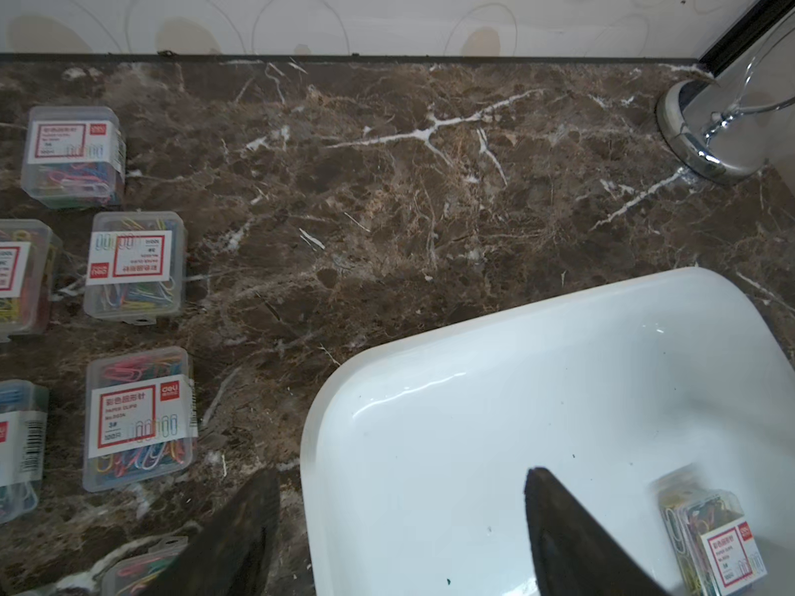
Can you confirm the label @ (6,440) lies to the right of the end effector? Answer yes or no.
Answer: No
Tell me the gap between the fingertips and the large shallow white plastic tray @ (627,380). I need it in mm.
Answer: 283 millimetres
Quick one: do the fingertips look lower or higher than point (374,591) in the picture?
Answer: Higher
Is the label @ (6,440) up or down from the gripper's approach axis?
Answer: Down
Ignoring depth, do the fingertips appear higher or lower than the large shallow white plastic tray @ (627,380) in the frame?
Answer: Lower
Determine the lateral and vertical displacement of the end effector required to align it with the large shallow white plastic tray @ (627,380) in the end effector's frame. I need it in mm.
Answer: 201 millimetres to the right; 106 millimetres down
